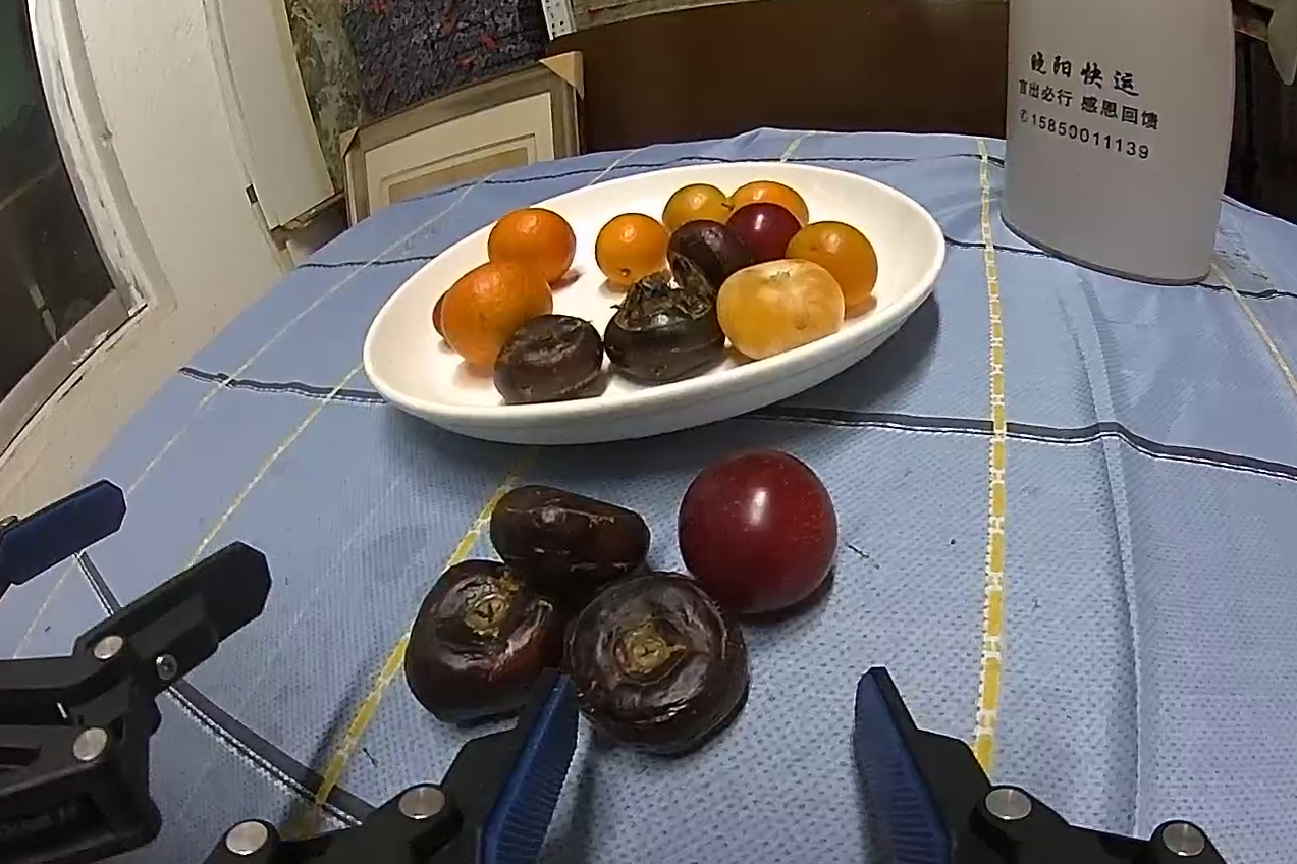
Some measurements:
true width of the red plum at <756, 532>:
1.5 inches
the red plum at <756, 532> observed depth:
5.5 inches
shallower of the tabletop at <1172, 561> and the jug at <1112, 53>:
The tabletop
